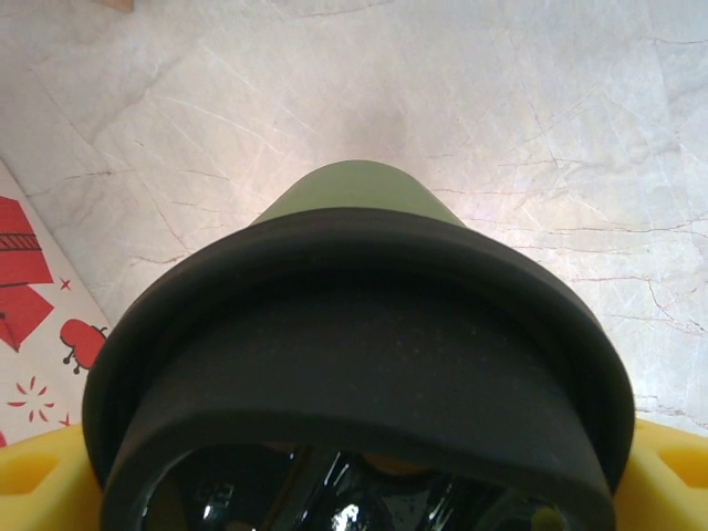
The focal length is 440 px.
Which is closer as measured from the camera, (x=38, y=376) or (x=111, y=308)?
(x=38, y=376)

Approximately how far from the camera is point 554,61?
0.20m

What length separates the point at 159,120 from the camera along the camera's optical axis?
0.21 meters

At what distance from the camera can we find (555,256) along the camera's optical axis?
22.0 centimetres

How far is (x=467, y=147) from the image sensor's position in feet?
0.68

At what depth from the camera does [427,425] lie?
1.78 inches

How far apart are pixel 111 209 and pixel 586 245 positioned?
245mm

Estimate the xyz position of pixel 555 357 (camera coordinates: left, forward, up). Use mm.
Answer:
(-31, 64, -13)

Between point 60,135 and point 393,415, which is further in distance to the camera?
point 60,135

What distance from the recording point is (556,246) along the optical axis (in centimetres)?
21.8

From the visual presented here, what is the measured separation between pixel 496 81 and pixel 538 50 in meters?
0.02

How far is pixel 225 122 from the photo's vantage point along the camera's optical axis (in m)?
0.21

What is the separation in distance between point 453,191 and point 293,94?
3.53 inches

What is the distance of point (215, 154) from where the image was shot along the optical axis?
0.706ft

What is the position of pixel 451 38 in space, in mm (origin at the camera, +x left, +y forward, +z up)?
(-46, 194, 103)

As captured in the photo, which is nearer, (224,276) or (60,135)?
(224,276)

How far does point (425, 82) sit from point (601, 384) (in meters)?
0.17

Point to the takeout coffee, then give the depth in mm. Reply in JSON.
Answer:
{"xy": [354, 320], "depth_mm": 55}
